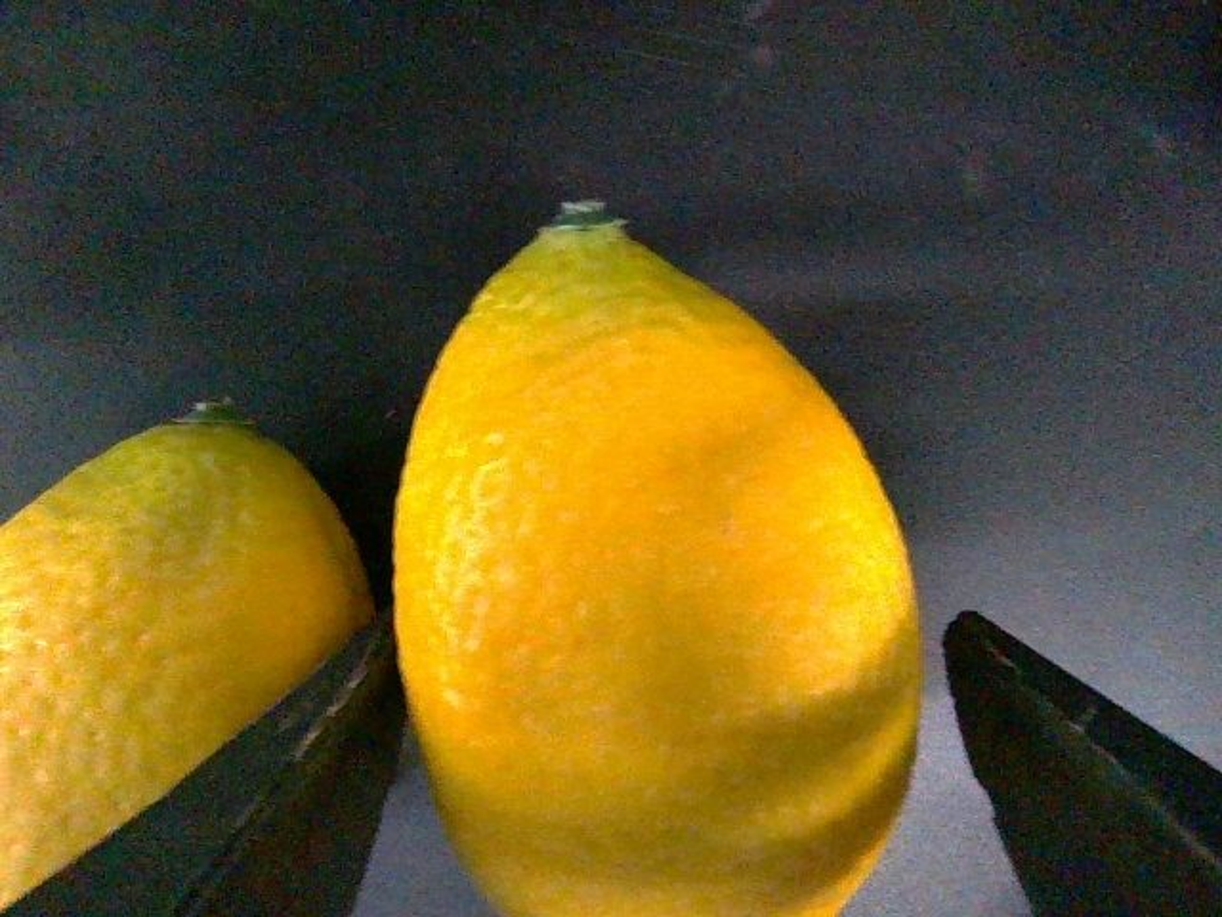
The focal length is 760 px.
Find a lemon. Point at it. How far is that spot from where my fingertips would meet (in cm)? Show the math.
Where the fingertips would meet: at (670, 638), depth ≈ 10.0 cm
Lemon: at (655, 600), depth ≈ 6.9 cm
Forward = object depth − fingertip depth = 6.9 − 10.0 = -3.1 cm
Right of the fingertips ≈ -0.4 cm
Down from the fingertips ≈ -1.0 cm
Straight-line distance = √(forward² + right² + down²) = √((-3.1)² + (-0.4)² + (-1.0)²) = 3.3 cm
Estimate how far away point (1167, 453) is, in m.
0.137
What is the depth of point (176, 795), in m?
0.066
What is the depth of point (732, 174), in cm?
12.8
